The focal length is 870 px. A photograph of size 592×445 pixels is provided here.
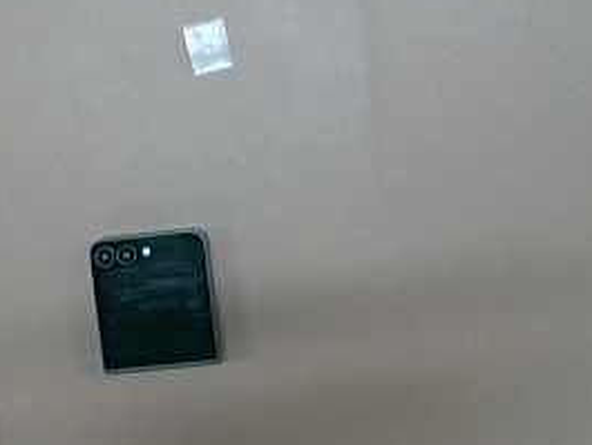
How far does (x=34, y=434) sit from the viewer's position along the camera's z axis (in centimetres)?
53.8

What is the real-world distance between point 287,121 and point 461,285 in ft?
0.47

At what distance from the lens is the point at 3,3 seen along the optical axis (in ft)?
1.68

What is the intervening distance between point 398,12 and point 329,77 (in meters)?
0.06

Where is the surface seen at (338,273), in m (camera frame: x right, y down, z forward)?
(0.025, 0.032, 0.532)

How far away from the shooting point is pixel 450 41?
0.52 meters

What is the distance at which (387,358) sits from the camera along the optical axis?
53.8cm

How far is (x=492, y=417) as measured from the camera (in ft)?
1.78

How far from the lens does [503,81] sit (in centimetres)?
52.3

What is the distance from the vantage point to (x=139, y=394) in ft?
1.76

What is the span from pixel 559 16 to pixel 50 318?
1.170 feet

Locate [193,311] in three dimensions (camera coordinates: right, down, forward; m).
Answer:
(-0.063, 0.055, 0.527)

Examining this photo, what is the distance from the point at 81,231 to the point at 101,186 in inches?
1.20

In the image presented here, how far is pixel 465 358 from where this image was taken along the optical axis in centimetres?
53.9

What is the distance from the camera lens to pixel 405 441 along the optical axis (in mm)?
543

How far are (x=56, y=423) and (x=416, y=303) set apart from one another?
238mm

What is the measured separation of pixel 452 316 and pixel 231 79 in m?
0.20

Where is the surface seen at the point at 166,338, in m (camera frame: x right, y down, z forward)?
(-0.080, 0.072, 0.529)
